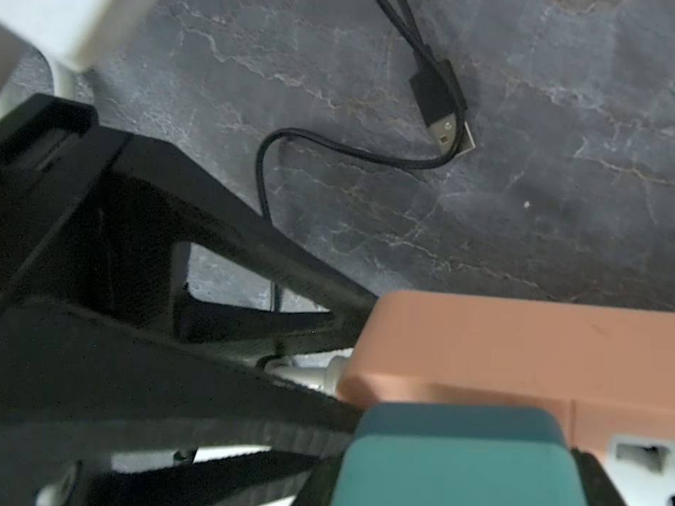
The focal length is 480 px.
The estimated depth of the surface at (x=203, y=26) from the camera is 20.4 centimeters.
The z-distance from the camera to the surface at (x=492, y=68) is 14.3 centimeters.
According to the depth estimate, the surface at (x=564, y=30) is 12.9 centimeters from the camera.
